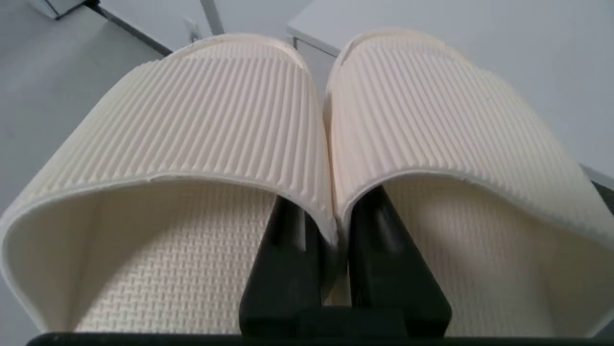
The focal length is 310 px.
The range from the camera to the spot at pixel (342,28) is 36 cm.
